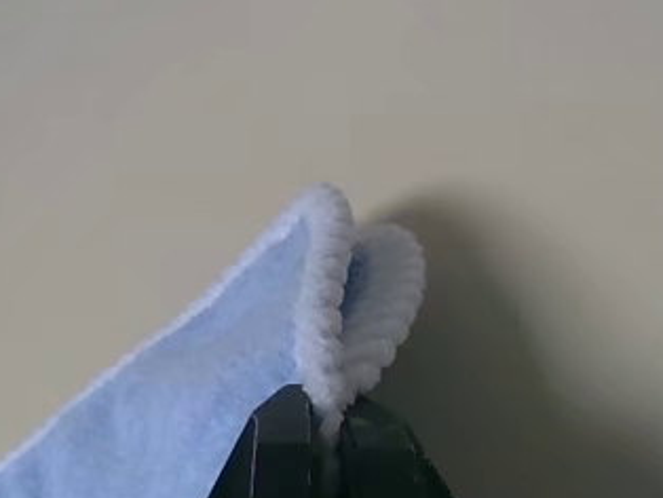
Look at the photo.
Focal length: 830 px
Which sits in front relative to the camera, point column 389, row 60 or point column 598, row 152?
point column 598, row 152
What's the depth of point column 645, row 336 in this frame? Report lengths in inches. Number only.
6
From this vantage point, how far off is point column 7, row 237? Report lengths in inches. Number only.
15
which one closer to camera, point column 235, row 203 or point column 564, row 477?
point column 564, row 477
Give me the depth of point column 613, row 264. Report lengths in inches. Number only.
7
